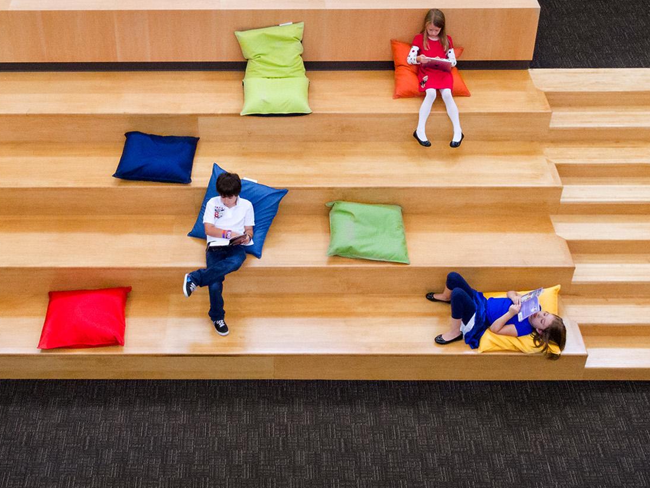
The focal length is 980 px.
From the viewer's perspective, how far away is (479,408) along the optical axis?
17.3 ft

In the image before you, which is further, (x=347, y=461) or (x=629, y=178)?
(x=629, y=178)

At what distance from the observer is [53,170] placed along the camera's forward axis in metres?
5.90

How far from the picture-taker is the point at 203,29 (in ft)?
20.6

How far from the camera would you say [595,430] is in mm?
5165

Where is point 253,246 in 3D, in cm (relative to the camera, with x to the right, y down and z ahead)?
(-40, 1, 549)

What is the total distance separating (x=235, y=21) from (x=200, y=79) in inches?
17.6

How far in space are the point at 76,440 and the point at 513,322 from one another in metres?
2.40

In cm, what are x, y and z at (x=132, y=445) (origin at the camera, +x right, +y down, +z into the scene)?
(-99, 104, 505)

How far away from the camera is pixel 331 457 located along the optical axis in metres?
5.00

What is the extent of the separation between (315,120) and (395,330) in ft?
4.82

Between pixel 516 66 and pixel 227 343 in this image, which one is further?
pixel 516 66

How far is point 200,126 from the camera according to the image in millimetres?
6074

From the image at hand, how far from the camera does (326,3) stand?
6.27 metres

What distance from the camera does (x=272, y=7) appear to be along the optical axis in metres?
6.23

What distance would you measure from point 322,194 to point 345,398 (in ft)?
4.06

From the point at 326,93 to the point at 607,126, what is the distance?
5.94 feet

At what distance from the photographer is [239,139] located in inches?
241

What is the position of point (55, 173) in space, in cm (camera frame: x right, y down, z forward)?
(-162, -42, 588)

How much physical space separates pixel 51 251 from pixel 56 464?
4.19ft

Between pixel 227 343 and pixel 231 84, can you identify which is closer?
pixel 227 343
